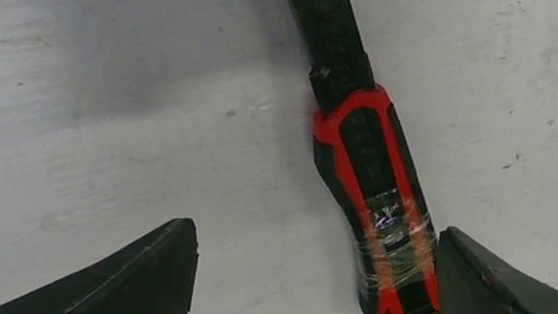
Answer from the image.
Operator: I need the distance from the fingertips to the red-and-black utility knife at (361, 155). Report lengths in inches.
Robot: 2.0
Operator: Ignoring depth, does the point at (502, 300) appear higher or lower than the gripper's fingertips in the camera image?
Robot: lower
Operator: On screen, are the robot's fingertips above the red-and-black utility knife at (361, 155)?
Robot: no
